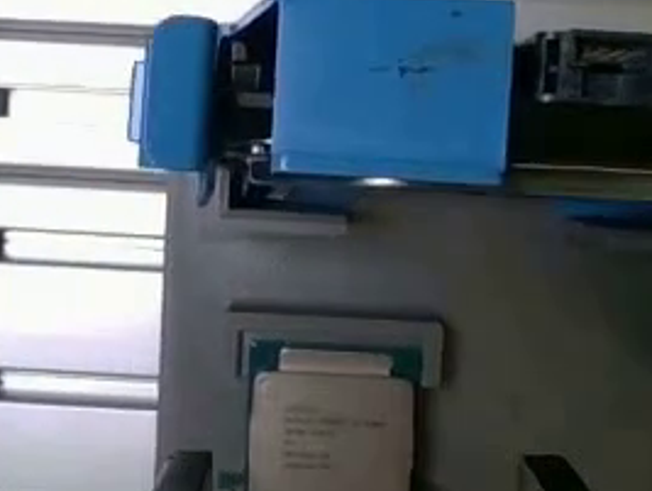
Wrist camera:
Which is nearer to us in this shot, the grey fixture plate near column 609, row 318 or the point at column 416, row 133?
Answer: point at column 416, row 133
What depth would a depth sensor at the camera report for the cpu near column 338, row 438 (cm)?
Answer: 24.5
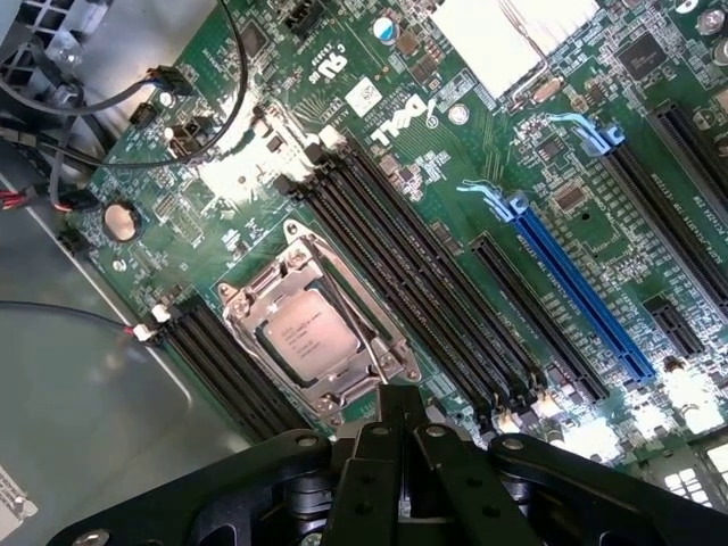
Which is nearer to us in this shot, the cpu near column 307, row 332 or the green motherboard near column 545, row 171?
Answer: green motherboard
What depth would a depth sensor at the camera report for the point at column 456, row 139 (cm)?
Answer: 19.0
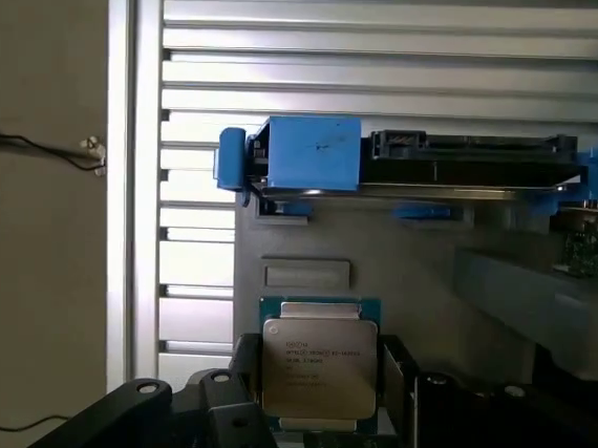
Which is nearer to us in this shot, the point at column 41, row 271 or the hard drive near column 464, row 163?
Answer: hard drive near column 464, row 163
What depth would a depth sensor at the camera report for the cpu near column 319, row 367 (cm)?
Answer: 13.6
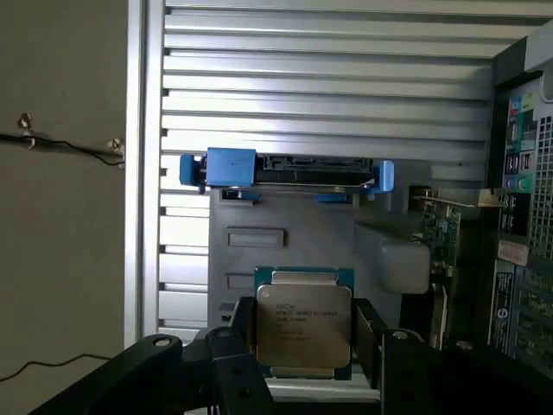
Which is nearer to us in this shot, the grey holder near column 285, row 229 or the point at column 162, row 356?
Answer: point at column 162, row 356
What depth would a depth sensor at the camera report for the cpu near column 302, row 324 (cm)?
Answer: 13.6
